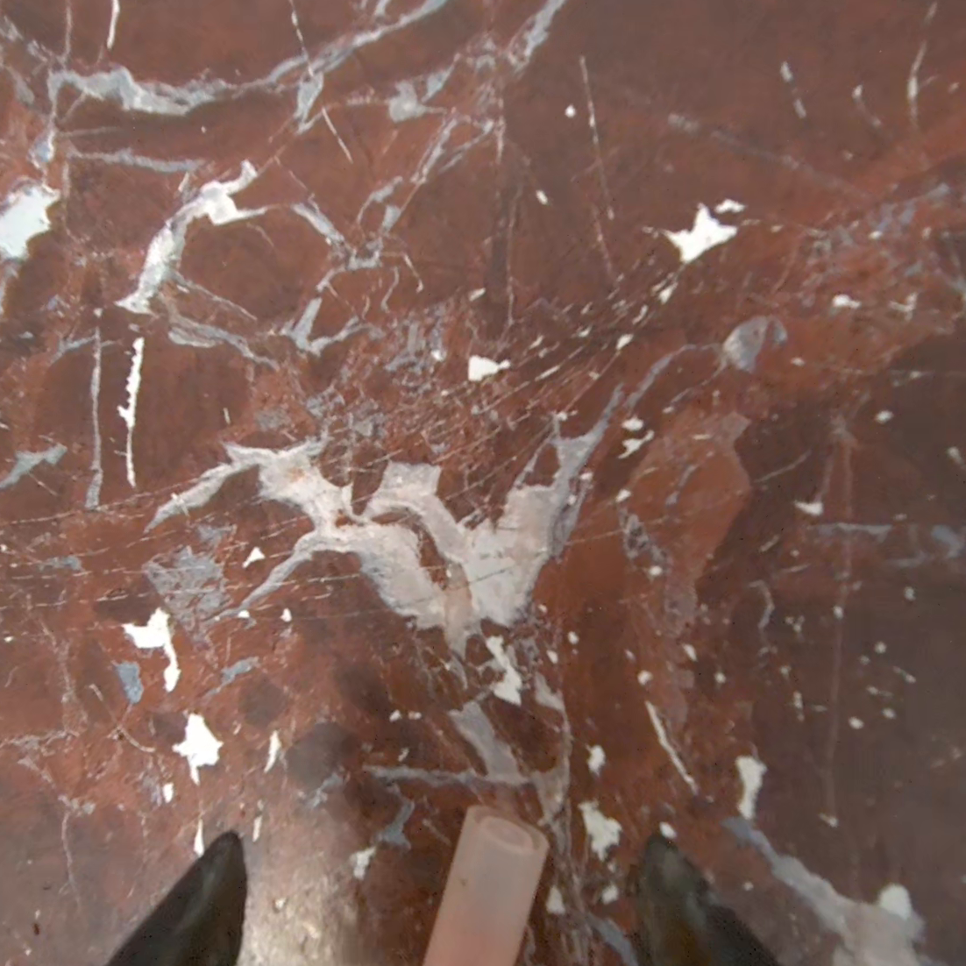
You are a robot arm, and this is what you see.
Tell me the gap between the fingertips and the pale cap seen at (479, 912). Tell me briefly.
About 2.8 centimeters from the pale cap seen at (479, 912).
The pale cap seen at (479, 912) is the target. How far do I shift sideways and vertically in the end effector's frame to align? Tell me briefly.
Go 1.0 centimeters right and 2.5 centimeters down.
